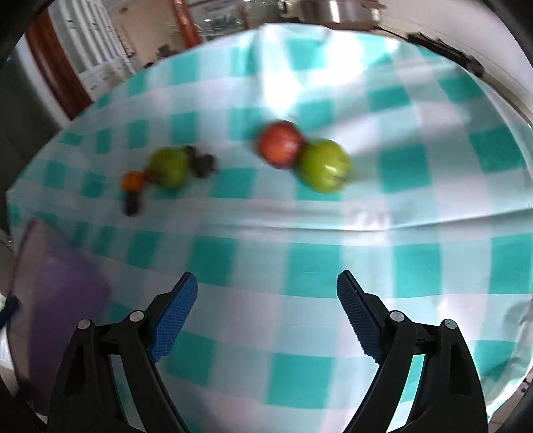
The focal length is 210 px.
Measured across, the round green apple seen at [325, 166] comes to 2.4 inches.
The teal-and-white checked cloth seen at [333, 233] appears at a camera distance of 8.3 inches.
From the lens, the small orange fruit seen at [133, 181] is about 11.2 inches away.
